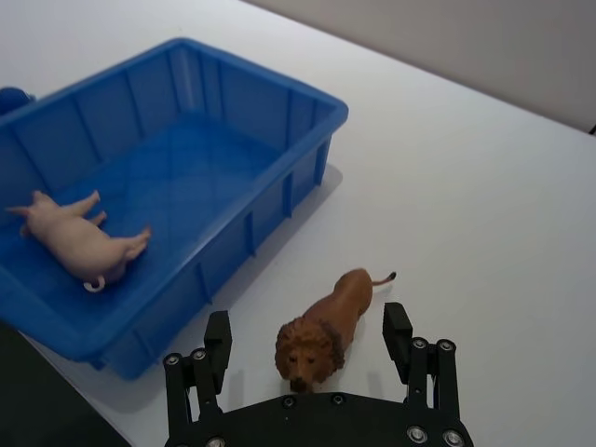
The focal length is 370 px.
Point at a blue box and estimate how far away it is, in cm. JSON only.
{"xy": [201, 144], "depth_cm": 33.9}
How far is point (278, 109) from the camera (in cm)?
31.3
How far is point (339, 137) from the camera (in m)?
0.373
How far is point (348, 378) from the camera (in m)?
0.217
